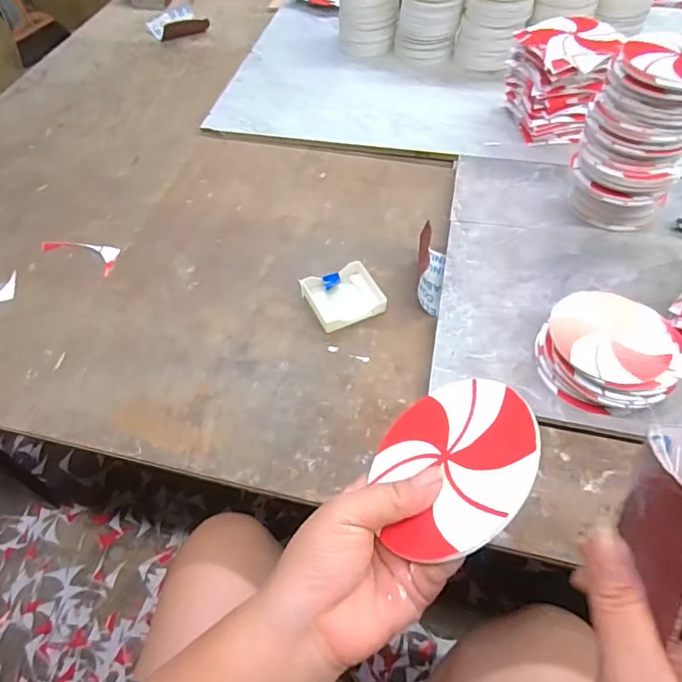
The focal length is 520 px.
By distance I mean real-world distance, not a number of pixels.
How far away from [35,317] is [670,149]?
701 millimetres

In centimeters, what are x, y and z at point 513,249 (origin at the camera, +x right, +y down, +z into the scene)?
(19.9, -10.7, 60.8)

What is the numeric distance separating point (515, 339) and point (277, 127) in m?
0.49

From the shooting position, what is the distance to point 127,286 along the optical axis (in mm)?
605

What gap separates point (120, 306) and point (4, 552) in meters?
0.81

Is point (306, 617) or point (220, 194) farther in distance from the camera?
point (220, 194)

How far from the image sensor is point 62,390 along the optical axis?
1.707ft

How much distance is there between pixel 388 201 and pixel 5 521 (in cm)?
104.9

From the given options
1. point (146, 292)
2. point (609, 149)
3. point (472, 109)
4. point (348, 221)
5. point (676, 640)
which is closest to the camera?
point (676, 640)

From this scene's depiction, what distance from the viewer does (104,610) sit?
1015 mm

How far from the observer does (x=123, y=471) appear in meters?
1.15

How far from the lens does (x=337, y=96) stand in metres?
0.82

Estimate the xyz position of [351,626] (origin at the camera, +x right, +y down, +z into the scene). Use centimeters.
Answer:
(0.5, 13.0, 24.6)

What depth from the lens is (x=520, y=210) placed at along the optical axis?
65.5 cm

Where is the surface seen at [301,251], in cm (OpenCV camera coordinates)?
(-4.9, -11.1, 63.7)

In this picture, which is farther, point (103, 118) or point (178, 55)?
point (178, 55)

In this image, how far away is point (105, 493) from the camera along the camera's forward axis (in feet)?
3.71

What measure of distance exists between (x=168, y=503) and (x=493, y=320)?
0.87m

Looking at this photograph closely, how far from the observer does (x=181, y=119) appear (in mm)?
816

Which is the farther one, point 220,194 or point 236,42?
point 236,42

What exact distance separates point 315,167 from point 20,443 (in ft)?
3.17

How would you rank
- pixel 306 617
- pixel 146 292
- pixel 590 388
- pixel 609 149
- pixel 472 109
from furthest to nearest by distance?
pixel 472 109, pixel 146 292, pixel 609 149, pixel 590 388, pixel 306 617

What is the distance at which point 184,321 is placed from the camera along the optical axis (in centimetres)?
57.1
